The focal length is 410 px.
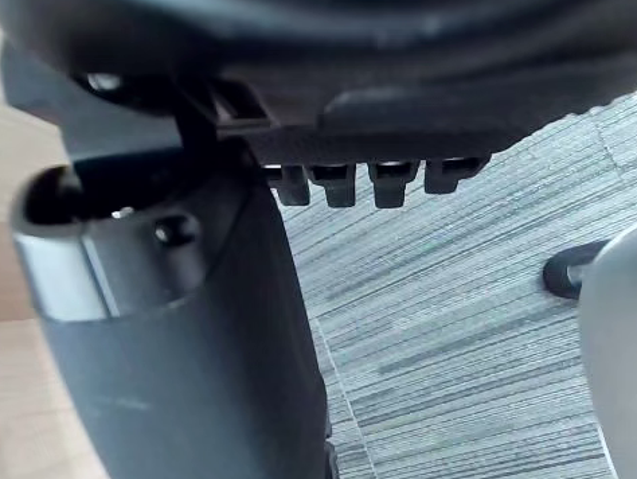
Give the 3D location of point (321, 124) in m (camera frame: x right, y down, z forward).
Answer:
(0.001, -0.017, 0.064)

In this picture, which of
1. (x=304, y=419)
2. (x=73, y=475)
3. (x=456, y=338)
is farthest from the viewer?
(x=73, y=475)

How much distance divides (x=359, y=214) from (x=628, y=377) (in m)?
0.54

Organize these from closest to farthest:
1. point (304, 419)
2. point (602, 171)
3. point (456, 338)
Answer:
1. point (304, 419)
2. point (602, 171)
3. point (456, 338)

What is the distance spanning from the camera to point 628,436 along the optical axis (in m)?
0.14

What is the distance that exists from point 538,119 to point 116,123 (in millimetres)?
59

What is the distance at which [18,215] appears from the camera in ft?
0.17

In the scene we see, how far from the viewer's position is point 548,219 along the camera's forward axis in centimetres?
52.6

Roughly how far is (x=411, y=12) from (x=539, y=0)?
0.50 inches

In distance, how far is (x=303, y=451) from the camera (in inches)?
2.54

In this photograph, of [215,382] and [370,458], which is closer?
[215,382]

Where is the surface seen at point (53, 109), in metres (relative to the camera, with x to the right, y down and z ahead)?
(-0.032, -0.016, 0.053)

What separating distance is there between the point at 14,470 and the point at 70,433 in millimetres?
101

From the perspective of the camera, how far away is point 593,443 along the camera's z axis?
48.2 centimetres

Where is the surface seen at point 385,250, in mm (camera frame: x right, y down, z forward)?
(107, 19, 636)

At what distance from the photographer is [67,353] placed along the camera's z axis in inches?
2.05

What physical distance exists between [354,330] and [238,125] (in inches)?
24.28

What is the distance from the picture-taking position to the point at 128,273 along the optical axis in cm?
4.8

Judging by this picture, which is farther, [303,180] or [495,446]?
[495,446]

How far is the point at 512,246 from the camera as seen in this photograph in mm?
546

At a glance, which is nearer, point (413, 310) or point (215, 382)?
point (215, 382)

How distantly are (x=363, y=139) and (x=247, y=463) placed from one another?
0.189 feet

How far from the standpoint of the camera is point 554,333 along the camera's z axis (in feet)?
1.68
